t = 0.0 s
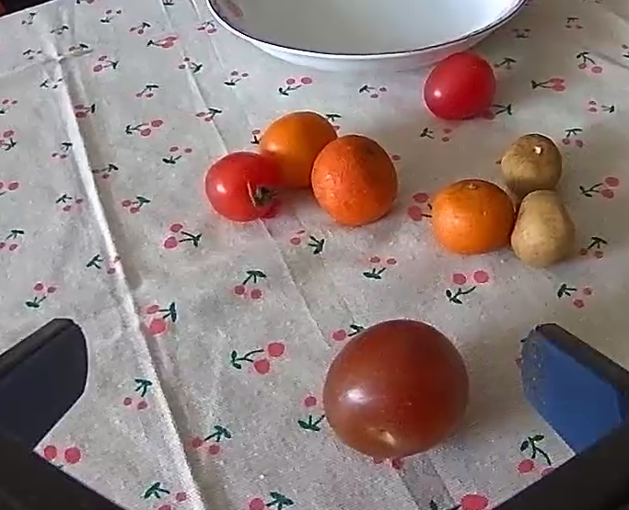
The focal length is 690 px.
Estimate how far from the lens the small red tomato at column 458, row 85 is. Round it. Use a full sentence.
The distance between the lens and the small red tomato at column 458, row 85 is 29 centimeters.
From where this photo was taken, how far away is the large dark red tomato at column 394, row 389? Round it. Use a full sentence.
Looking through the camera, the large dark red tomato at column 394, row 389 is about 18 centimeters away.
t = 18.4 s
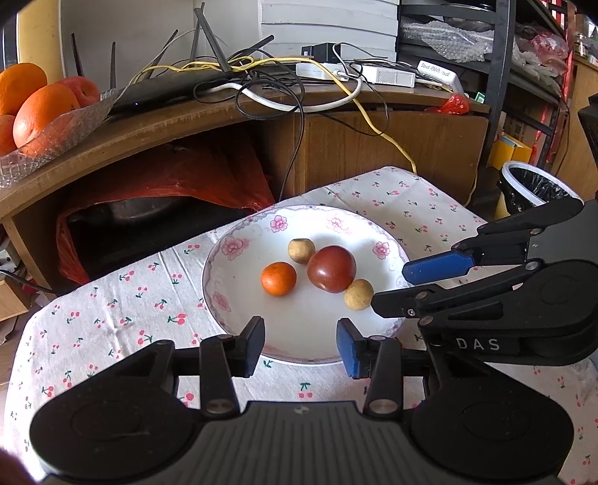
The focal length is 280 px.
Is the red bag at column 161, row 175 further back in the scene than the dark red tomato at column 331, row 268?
yes
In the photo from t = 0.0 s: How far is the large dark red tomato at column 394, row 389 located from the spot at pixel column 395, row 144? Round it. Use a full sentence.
The straight-line distance between the large dark red tomato at column 394, row 389 and the spot at pixel column 395, row 144 is 15 centimeters.
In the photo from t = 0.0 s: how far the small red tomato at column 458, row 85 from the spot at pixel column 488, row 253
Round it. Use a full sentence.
The distance separating the small red tomato at column 458, row 85 and the spot at pixel column 488, row 253 is roughly 8 centimeters.
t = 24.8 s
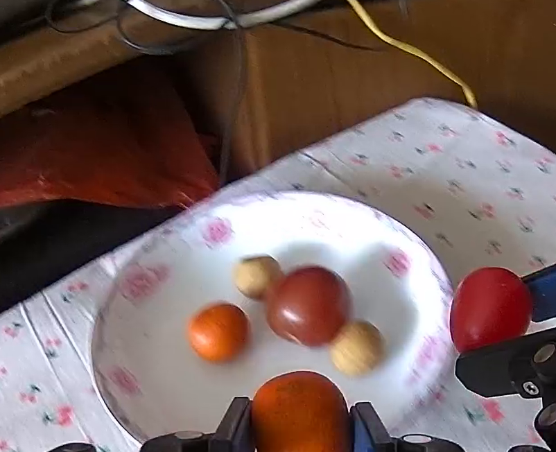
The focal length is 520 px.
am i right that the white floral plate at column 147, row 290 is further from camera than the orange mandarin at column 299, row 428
yes
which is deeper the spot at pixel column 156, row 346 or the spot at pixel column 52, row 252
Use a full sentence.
In terms of distance to the camera, between the spot at pixel column 156, row 346 and the spot at pixel column 52, row 252 the larger belongs to the spot at pixel column 52, row 252.
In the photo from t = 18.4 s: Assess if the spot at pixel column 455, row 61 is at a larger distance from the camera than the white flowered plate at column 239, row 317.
yes
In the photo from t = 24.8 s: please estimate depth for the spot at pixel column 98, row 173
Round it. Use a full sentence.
The depth of the spot at pixel column 98, row 173 is 38 centimeters.
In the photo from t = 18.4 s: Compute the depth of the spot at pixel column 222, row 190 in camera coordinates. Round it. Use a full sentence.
Relative to the camera, the spot at pixel column 222, row 190 sits at a depth of 37 centimeters.
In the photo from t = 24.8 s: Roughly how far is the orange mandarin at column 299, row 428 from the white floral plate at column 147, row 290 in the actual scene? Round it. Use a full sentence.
As the crow flies, the orange mandarin at column 299, row 428 to the white floral plate at column 147, row 290 is 17 centimeters.
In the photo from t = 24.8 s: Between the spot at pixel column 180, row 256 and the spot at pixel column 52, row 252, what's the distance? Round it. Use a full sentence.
The direct distance between the spot at pixel column 180, row 256 and the spot at pixel column 52, row 252 works out to 16 centimeters.
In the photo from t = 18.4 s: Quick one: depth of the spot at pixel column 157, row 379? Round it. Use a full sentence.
The spot at pixel column 157, row 379 has a depth from the camera of 7 centimeters.
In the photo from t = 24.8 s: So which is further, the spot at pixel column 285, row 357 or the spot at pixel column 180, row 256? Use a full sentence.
Ranking the spot at pixel column 285, row 357 and the spot at pixel column 180, row 256 by depth, the farther comes out as the spot at pixel column 180, row 256.
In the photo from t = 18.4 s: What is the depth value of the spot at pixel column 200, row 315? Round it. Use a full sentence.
The image puts the spot at pixel column 200, row 315 at a depth of 22 centimeters.
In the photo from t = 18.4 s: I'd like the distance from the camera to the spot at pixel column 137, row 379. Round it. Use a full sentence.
The camera sees the spot at pixel column 137, row 379 at a depth of 6 centimeters.
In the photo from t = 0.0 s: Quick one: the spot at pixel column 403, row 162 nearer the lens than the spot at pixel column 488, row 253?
no
